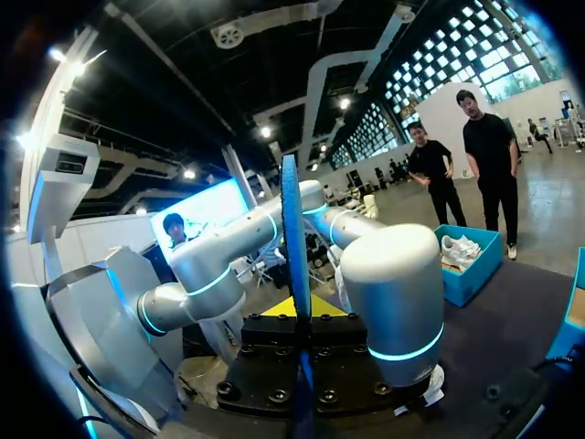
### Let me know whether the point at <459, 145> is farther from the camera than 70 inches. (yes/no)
yes

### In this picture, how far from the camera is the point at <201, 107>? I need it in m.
The point at <201, 107> sits about 3.694 meters away.

